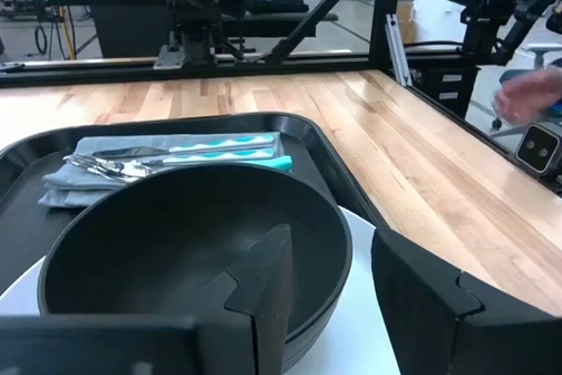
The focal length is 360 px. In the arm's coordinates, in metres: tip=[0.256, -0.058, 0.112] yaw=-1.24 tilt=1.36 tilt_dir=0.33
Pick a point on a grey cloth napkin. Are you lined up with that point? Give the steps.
Grey cloth napkin: pixel (77, 186)
Going straight down, the gripper lands: below the image
Gap right in the image ≈ -0.222 m
Gap up in the image ≈ 0.202 m
Image right, in the arm's axes = (cos(yaw), sin(yaw)) = (cos(-1.24), sin(-1.24)) = (0.325, -0.946)
Image up, in the arm's axes = (-sin(yaw), cos(yaw)) = (0.946, 0.325)
Move = gap right · image right + gap up · image up = -0.222 · (0.325, -0.946) + 0.202 · (0.946, 0.325) = (0.119, 0.276) m
New position = tip + move = (0.256, -0.058) + (0.119, 0.276) = (0.375, 0.218) m
Length of the move = √(0.119² + 0.276²) = 0.301 m
Lined up (within 0.02 m)? 0.301 ≥ 0.02, so no
